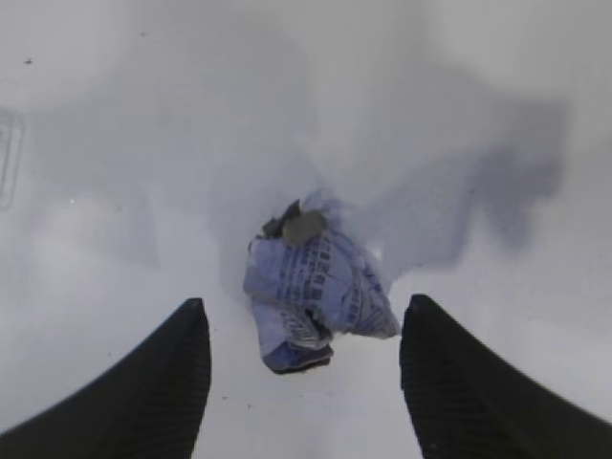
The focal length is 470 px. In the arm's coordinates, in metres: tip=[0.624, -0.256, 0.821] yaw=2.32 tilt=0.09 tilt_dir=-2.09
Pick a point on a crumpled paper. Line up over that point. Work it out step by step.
Crumpled paper: pixel (316, 288)
Spot straight below the gripper: (303, 308)
Gap right in the picture ≈ 0.004 m
Gap up in the picture ≈ 0.004 m
Picture right, in the arm's axes = (cos(yaw), sin(yaw)) = (cos(2.32), sin(2.32)) = (-0.681, 0.732)
Picture up, in the arm's axes = (-sin(yaw), cos(yaw)) = (-0.732, -0.681)
Move = gap right × picture right + gap up × picture up = 0.004 × (-0.681, 0.732) + 0.004 × (-0.732, -0.681) = (-0.006, 0.000) m
Goal = tip + move = (0.624, -0.256) + (-0.006, 0.000) = (0.618, -0.256) m
Distance to move = √((-0.006)² + 0.000²) = 0.006 m
Lined up before moving (within 0.02 m)? 0.006 < 0.02, so yes
